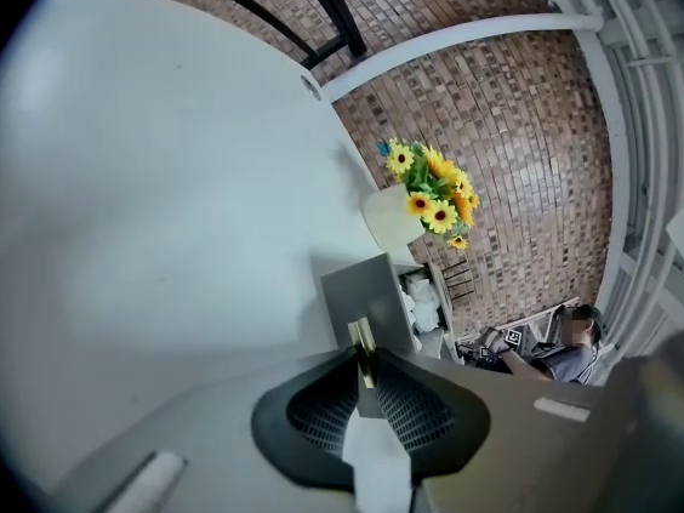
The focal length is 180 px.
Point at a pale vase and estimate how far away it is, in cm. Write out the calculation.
Position in the image: (393, 226)
Edges: (379, 191), (404, 245)
Size in the image = √((404 − 379)² + (245 − 191)²) = 60 px
True size ≈ 9.2 cm
Distance from the camera = focal length × true size ÷ size in the image = 180 × 9.2 ÷ 60 = 27.6 cm
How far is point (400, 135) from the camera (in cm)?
86.8
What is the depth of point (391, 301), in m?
0.12
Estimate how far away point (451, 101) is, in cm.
72.3
